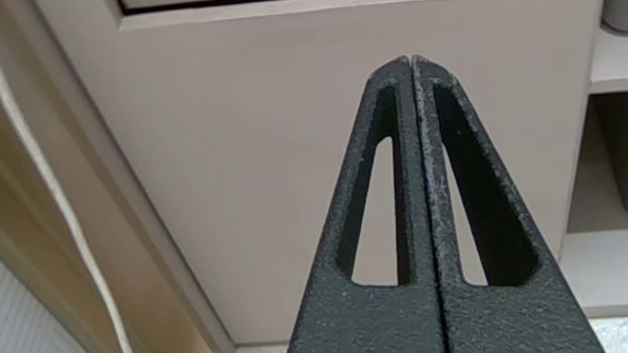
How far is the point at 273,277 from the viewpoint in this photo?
2.587ft

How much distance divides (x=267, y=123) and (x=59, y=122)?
6.38 inches

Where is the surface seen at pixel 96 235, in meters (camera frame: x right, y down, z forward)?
(-0.196, 0.052, 0.643)

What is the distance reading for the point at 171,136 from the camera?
59.6cm

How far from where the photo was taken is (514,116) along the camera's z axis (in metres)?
0.57

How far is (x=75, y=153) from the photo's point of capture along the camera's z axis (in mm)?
561

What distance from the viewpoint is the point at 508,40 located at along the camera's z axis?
499 millimetres

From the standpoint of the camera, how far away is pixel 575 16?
1.572 feet

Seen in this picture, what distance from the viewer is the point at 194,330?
0.81 m

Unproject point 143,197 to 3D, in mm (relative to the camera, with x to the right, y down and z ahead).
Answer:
(-160, 18, 662)

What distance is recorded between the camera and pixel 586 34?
0.49m

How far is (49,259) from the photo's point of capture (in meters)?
0.63

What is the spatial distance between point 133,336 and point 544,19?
54.8 centimetres

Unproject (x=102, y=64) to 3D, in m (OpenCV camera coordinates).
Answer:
(-0.161, -0.087, 0.530)
